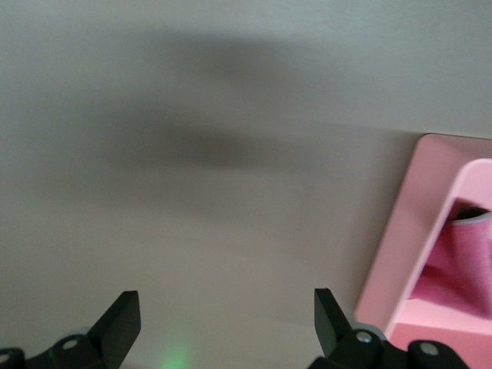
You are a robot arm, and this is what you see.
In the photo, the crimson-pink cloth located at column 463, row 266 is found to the right of the gripper.
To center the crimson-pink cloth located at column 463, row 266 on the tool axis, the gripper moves 25 cm right and 5 cm down.
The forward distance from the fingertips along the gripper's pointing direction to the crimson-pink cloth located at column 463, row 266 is 15 cm.
